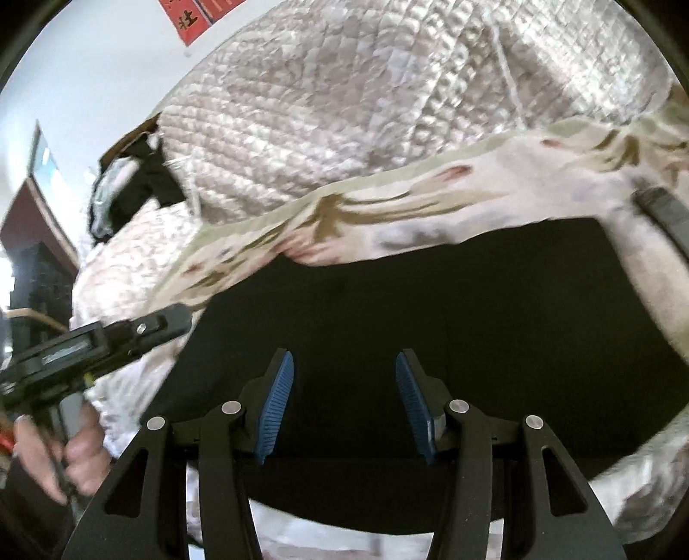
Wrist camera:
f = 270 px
Input: Need depth of the spot at (248, 88) from the camera. (in inches)
Output: 17.3 inches.
Input: Need depth of the spot at (484, 220) from the camera. (in inches)
Output: 9.0 inches.
Input: Need depth of the spot at (508, 107) from the camera. (in inches)
Output: 13.4 inches.
Input: Need depth of the spot at (472, 114) from the camera. (in inches)
Output: 14.9 inches.
